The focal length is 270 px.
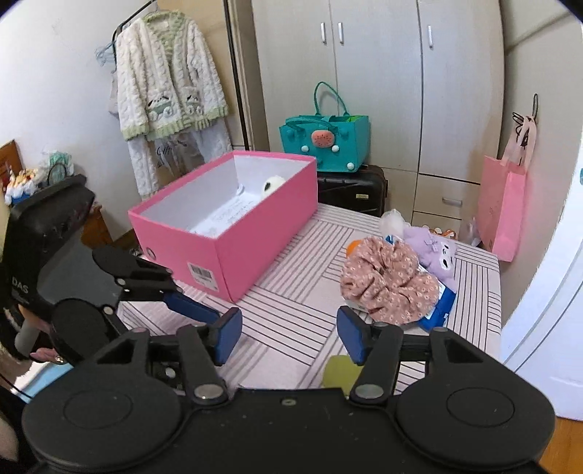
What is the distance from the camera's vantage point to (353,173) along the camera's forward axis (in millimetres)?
1007

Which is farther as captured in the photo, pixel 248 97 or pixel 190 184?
pixel 248 97

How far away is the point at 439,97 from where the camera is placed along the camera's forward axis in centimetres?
81.6

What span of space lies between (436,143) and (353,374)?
1.042 metres

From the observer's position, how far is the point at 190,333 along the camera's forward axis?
9.1cm

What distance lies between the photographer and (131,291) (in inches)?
7.97

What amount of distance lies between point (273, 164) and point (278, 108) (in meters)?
0.761

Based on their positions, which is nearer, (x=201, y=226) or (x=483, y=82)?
(x=201, y=226)

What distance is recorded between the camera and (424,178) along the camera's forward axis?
1048 millimetres

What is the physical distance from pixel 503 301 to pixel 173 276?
83.8cm

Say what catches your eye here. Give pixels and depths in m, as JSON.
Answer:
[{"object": "pink paper bag", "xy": [502, 204], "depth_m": 0.560}, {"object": "green ball", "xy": [338, 370], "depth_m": 0.259}, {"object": "purple plush", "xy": [437, 252], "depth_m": 0.348}, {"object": "black suitcase", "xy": [349, 190], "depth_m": 0.996}, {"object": "teal bag", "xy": [324, 142], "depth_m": 0.930}, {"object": "cardigan", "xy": [167, 73], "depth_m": 0.972}]

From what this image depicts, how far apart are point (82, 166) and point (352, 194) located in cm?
157.7

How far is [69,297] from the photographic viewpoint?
0.475 feet

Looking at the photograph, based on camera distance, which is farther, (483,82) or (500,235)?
(483,82)

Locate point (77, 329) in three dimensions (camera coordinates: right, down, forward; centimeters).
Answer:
(-13.6, 5.0, 13.2)

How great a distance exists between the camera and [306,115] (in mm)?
1050

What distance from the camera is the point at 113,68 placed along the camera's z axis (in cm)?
113.1

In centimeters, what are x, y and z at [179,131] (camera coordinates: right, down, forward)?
(-51.8, -57.3, 113.1)
